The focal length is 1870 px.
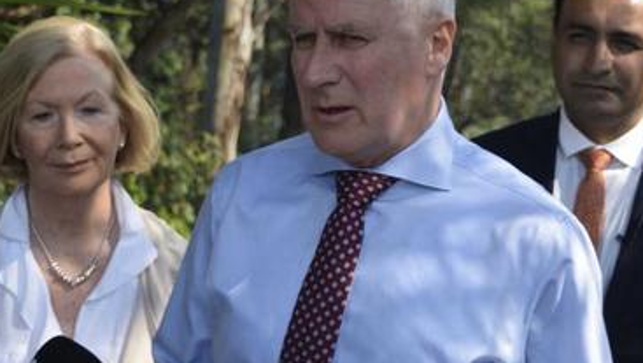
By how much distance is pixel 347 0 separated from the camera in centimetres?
322

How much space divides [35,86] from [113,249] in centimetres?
46

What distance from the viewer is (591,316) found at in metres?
3.19

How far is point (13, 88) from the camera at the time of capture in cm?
474

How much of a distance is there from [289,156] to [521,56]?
1151 inches

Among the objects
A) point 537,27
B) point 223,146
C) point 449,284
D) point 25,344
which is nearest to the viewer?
point 449,284

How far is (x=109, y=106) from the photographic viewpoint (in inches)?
188

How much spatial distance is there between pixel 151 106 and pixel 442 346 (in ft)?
6.70

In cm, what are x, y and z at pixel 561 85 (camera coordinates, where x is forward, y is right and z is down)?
(519, 67, -27)

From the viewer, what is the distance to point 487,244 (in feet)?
10.7

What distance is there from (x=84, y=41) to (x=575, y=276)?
1955 millimetres

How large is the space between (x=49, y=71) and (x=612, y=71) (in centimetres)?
154

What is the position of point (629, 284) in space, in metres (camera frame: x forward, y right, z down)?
(4.96, 0.82, 0.28)

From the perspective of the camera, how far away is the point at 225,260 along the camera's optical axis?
341 centimetres

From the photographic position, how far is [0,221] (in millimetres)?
4785

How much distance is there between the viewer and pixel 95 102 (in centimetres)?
474

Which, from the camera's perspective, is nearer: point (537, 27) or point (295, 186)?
point (295, 186)

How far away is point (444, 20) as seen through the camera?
3.33 metres

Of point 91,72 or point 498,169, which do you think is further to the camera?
point 91,72

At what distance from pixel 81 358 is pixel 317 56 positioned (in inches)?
27.1

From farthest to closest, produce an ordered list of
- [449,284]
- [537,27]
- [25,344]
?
1. [537,27]
2. [25,344]
3. [449,284]

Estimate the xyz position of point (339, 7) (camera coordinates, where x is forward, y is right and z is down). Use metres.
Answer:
(3.22, 0.03, -0.30)

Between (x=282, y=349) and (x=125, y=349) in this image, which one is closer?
(x=282, y=349)
